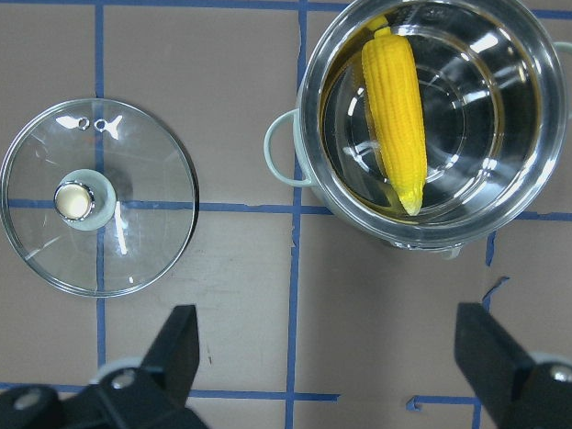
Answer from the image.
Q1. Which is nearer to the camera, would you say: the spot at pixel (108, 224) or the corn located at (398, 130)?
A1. corn located at (398, 130)

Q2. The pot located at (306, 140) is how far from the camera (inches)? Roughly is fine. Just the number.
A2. 15

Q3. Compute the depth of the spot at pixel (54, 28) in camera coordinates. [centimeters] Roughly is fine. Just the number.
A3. 51

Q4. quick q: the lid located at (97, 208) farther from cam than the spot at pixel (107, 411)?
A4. Yes.

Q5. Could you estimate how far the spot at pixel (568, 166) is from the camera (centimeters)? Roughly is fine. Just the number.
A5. 51

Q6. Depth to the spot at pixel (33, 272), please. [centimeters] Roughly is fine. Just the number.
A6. 54

